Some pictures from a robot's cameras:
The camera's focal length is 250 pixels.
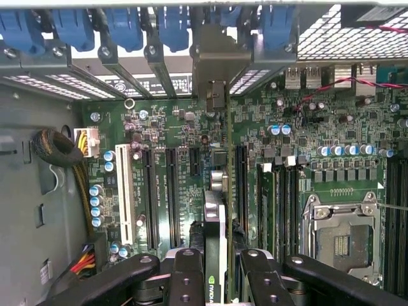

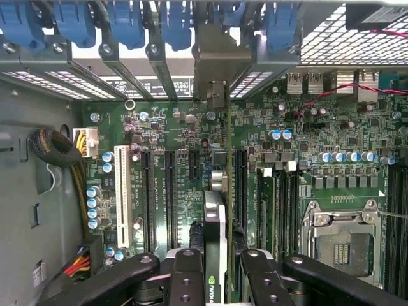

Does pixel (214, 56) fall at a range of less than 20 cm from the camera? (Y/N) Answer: Y
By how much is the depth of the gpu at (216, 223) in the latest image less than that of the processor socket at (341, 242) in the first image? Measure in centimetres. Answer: 9.9 cm
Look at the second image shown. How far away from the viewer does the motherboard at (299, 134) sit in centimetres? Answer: 22.4 cm
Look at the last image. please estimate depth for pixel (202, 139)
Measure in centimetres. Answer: 22.1 cm
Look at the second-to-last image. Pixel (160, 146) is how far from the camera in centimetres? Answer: 22.2 cm
